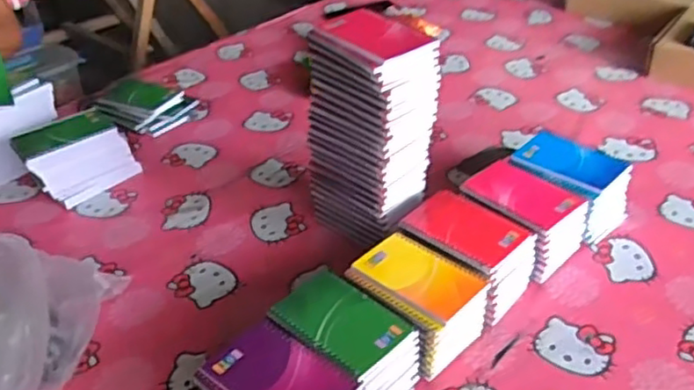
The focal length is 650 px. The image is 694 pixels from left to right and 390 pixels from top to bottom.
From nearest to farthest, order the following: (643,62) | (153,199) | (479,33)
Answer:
(153,199)
(643,62)
(479,33)

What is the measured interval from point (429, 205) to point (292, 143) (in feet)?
1.166

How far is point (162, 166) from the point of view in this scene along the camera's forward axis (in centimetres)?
108.6

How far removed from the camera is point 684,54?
119.7 centimetres

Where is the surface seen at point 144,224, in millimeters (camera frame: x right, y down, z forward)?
(-297, 43, 958)

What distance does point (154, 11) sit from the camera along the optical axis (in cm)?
268.2

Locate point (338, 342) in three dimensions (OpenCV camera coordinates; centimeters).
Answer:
(-0.8, 14.5, 64.5)

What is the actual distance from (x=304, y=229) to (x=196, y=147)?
1.016 feet

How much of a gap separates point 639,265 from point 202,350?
0.556 m

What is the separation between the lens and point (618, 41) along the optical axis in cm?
140.1

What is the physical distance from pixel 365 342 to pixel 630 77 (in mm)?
914

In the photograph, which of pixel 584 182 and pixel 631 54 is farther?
pixel 631 54

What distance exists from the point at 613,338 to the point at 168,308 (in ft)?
1.743

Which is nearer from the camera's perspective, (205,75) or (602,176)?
(602,176)

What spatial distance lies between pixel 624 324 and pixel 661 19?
0.888m

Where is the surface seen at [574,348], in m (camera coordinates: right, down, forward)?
(0.256, 0.173, 0.741)

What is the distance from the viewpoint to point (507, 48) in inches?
55.51

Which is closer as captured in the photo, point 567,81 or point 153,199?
point 153,199

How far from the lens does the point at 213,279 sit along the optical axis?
0.856 metres

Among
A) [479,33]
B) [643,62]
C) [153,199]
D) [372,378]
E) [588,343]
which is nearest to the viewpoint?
[372,378]

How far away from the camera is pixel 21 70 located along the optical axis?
2.439 m

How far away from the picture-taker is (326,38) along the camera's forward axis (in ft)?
2.490

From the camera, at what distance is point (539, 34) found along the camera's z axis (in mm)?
1453
